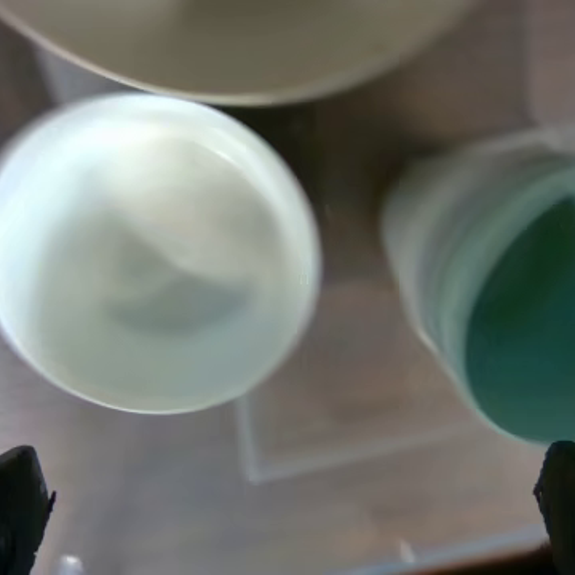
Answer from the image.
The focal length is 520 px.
Prompt: Tell me whether the jaws would still fall short of the white cup at <149, 257> once pushed 7cm along their axis.
Response: yes

Prompt: Operator check: the white cup at <149, 257> left or right of TCP?
Response: left

